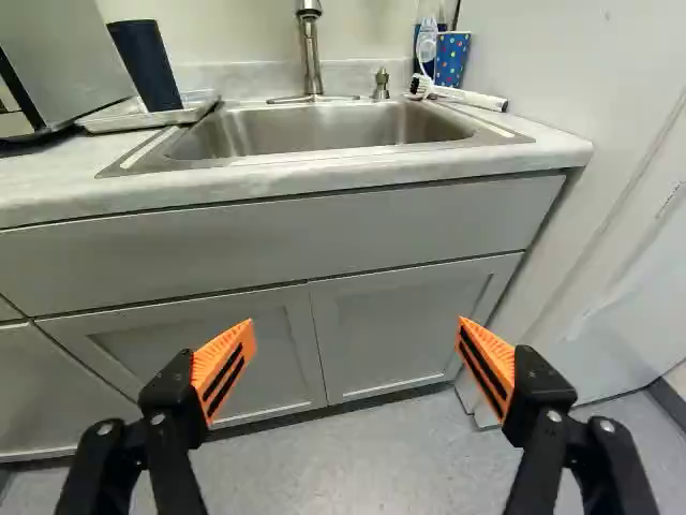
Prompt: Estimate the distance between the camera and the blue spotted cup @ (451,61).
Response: 66.8cm

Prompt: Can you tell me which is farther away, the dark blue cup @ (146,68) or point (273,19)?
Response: point (273,19)

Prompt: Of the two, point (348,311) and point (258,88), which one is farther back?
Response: point (258,88)

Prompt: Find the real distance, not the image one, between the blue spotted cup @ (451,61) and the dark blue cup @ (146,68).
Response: 70.7cm

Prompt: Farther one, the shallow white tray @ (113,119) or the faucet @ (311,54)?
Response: the faucet

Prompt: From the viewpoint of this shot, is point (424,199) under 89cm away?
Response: yep

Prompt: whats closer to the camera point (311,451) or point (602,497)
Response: point (602,497)

